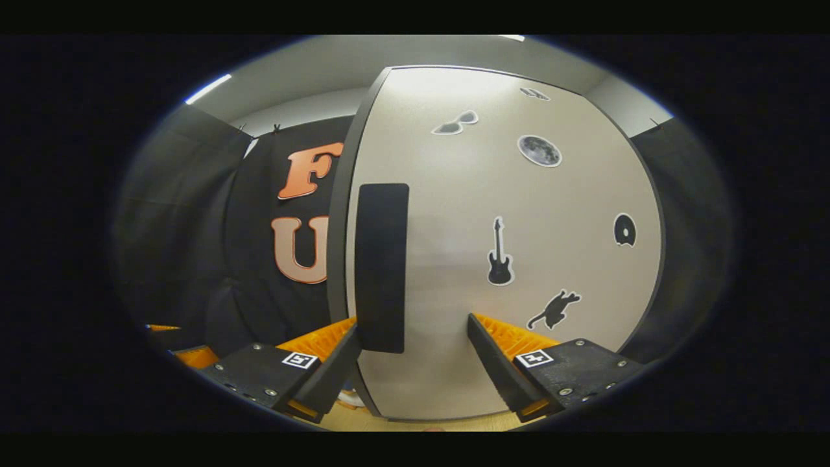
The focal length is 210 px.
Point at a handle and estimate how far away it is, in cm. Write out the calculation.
Position in the image: (381, 266)
Opposite edges: (355, 266), (405, 268)
Size in pixels = √((405 − 355)² + (268 − 266)²) = 50 px
Physical size ≈ 3.2 cm
Distance from the camera = focal length × physical size / size in pixels = 210 × 3.2 / 50 = 13.4 cm
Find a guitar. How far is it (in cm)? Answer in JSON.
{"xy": [495, 256], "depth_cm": 16.7}
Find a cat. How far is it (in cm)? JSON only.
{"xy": [554, 309], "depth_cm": 15.9}
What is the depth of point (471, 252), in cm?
16.8
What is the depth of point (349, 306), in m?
0.156
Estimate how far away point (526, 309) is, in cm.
16.0
